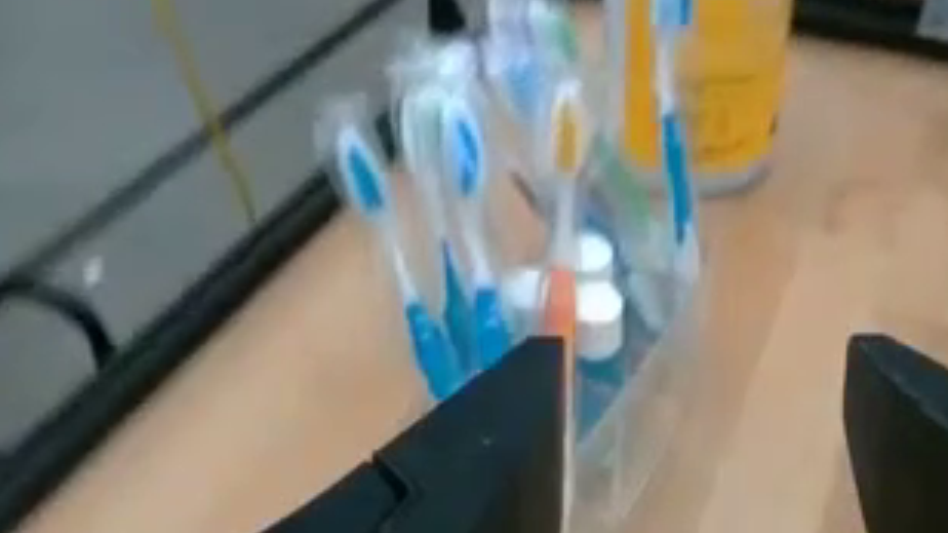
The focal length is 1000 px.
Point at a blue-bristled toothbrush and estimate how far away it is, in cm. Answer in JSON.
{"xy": [420, 118], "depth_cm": 33.6}
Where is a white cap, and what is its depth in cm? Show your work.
Position in the image: (595, 303)
Edges: (600, 281), (600, 358)
Apparent size = 358 - 281 = 77 px
Actual size ≈ 2.9 cm
Depth = focal length * actual size / apparent size = 1000 * 2.9 / 77 = 37.7 cm
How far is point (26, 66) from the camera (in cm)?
238.8
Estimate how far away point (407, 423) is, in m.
0.44
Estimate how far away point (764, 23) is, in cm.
52.1
